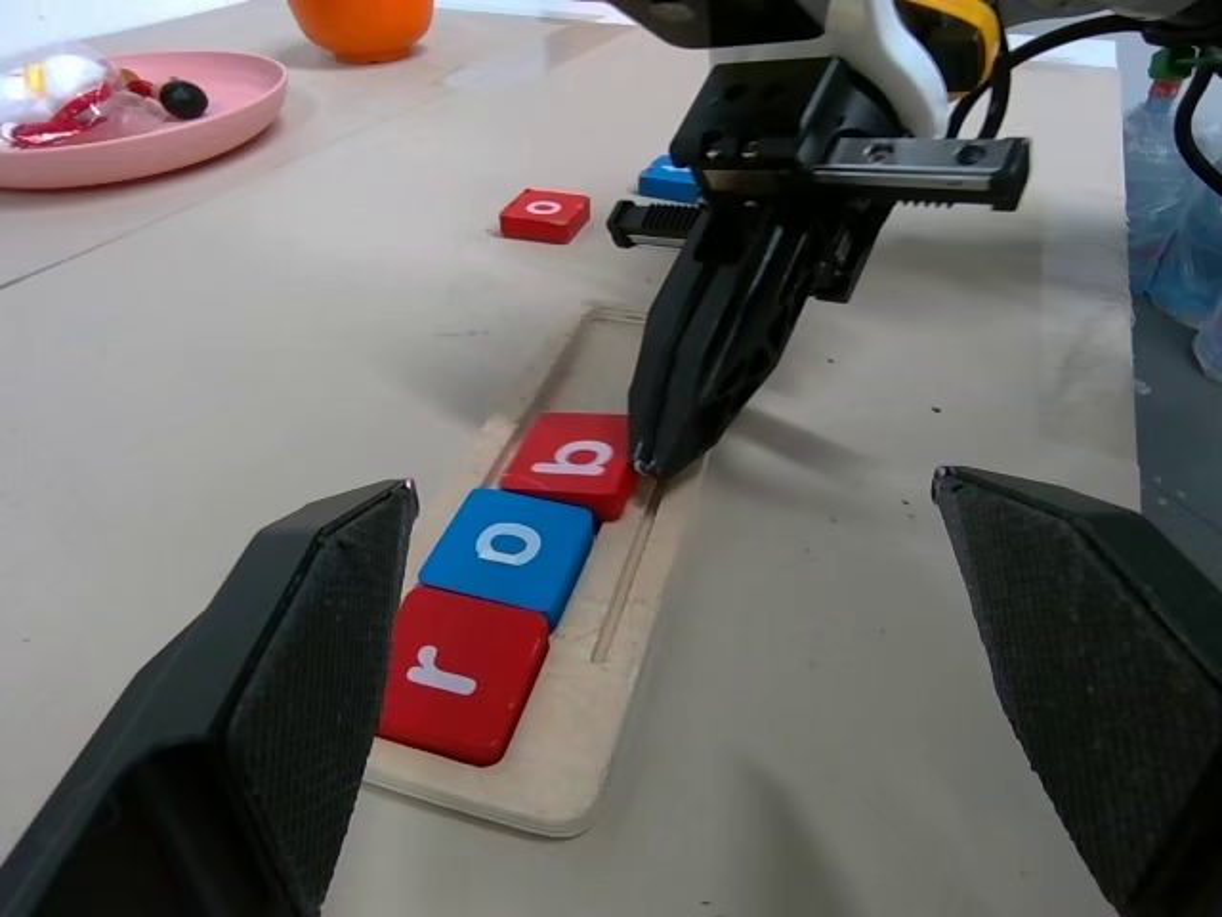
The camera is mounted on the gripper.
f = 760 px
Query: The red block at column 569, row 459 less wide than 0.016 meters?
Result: no
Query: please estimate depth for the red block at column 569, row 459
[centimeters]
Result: 18.6 centimeters
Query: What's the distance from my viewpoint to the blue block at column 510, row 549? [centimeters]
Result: 16.4 centimeters
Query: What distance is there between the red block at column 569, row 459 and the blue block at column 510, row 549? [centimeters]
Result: 3.1 centimeters
